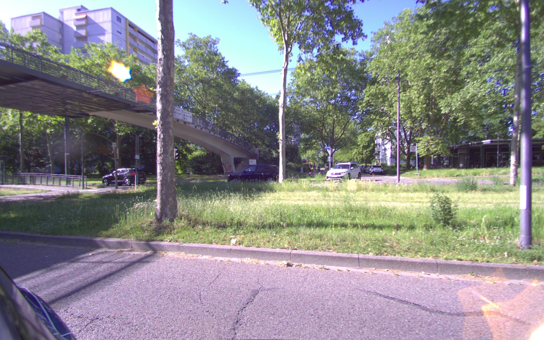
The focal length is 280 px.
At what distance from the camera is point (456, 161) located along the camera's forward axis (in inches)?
1847

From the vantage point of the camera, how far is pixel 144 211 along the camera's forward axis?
6.92 metres

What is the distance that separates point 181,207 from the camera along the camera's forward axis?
6106 mm

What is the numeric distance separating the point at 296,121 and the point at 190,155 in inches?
937

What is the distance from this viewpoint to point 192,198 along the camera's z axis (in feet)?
28.8

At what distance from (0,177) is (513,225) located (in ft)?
112

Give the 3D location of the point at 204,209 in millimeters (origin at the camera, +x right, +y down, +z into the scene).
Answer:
(-1622, 1003, 7258)

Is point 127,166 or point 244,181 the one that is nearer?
point 244,181

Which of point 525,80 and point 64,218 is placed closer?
point 525,80

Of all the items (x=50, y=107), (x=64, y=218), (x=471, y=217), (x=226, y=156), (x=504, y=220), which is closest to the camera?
(x=504, y=220)

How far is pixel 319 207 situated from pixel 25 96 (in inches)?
598

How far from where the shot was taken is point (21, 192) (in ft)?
63.4

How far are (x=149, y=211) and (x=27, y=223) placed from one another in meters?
2.79

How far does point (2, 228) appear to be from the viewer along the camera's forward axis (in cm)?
672

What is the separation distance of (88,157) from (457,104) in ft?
185

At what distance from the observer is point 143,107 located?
59.2ft

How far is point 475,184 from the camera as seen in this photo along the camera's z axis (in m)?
12.5

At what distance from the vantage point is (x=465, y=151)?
45.5 m

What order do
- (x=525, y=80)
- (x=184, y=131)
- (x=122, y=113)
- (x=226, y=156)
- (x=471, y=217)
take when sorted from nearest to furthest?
(x=525, y=80)
(x=471, y=217)
(x=122, y=113)
(x=184, y=131)
(x=226, y=156)

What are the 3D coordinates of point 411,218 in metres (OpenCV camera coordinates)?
(3.16, 1.07, 6.22)

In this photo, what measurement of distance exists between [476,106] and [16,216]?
135ft

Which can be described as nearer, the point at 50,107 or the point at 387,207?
the point at 387,207

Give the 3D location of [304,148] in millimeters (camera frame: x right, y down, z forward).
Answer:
(10266, -5699, 78902)
